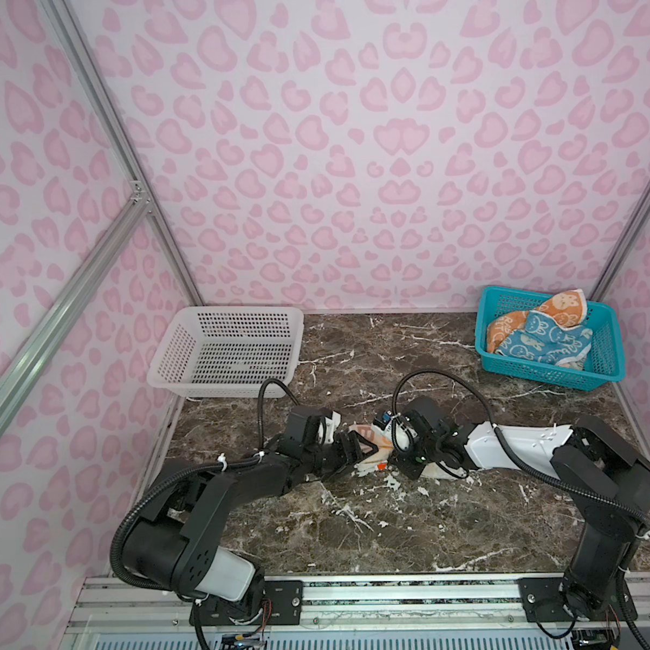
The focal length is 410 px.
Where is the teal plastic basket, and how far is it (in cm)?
(606, 361), 101.8 cm
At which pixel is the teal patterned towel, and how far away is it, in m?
(541, 338), 1.110 m
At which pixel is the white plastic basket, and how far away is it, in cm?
(199, 351), 112.7 cm
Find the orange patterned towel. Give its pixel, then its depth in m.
(565, 309), 1.093 m
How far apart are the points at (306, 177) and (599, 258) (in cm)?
82.1
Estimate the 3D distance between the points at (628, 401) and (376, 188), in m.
0.857
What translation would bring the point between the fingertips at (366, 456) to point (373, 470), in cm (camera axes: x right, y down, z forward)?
1.4, 3.5, 1.4
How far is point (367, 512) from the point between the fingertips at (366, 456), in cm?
11.4
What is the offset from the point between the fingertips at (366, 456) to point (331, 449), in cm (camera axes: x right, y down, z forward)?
-7.0, -3.8, -8.3
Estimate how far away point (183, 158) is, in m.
0.908
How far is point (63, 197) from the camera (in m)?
0.732
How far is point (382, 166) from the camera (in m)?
0.939
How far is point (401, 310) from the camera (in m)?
1.260
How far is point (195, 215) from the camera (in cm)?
101.6
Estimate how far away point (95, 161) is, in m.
0.813
